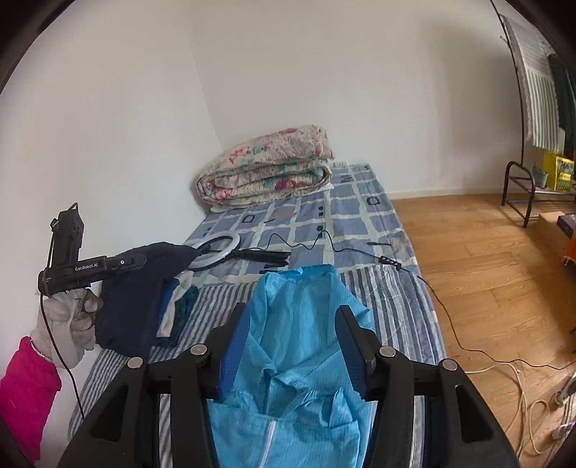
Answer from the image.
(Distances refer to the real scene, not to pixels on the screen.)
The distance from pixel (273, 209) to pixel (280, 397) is 0.90 m.
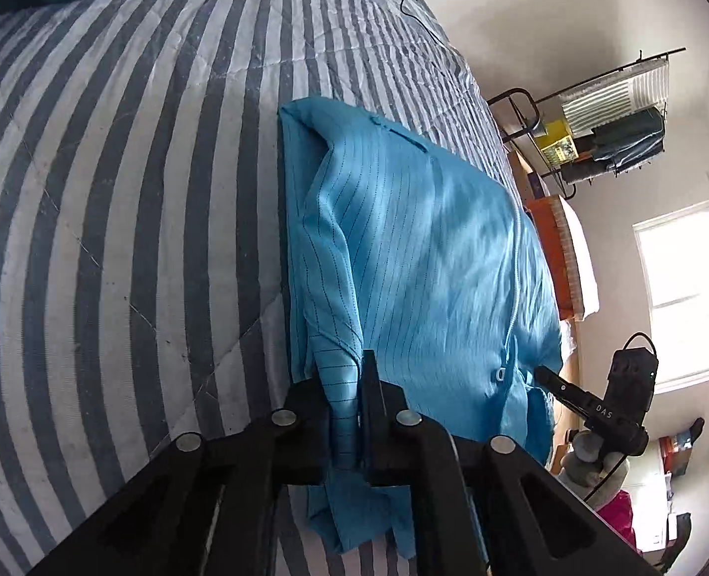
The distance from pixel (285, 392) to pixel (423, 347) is 0.08 m.
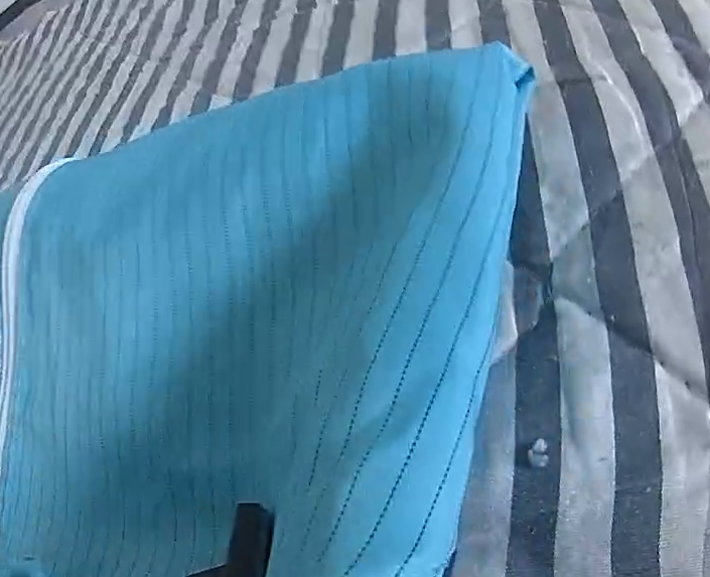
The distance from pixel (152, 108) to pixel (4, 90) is 0.25 m.
